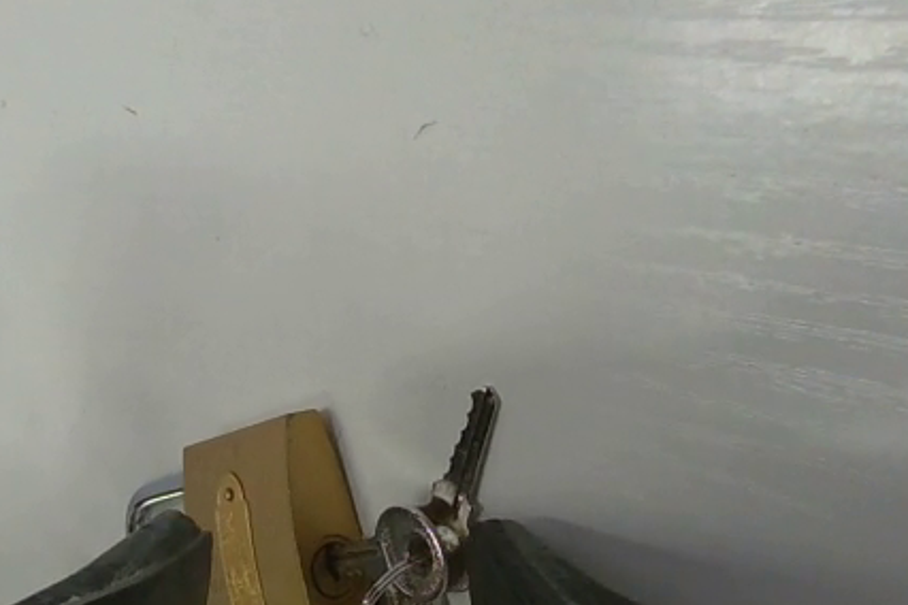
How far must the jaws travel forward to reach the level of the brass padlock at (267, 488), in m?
0.025

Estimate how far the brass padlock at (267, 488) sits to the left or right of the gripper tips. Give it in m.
0.016 to the left

